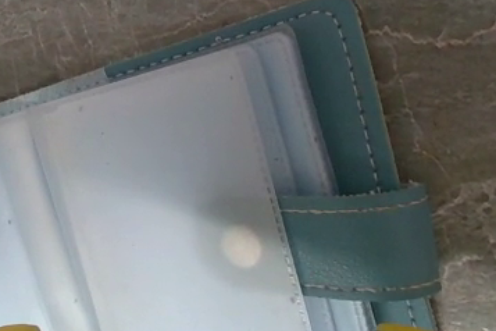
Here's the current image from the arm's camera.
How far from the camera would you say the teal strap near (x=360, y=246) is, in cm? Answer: 10.5 cm, roughly.
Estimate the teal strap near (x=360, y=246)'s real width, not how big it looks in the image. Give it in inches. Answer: Probably around 1.1 in.
